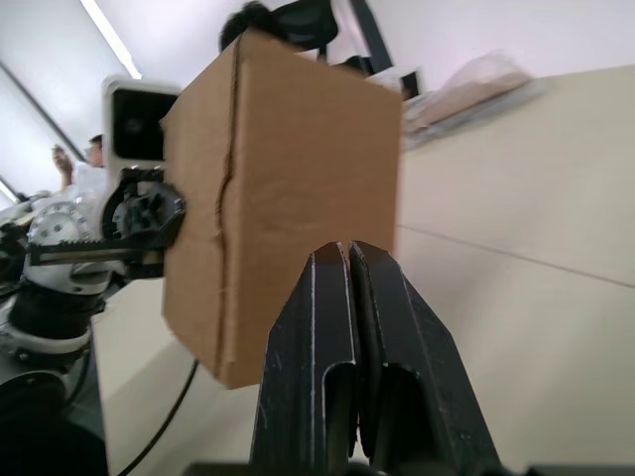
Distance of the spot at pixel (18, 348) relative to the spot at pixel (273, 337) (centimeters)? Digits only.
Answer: 33.8
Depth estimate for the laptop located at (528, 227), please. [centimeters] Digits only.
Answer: No laptop visible
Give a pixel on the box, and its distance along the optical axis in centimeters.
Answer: (298, 169), 12.4cm
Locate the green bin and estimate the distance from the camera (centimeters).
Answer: Not visible
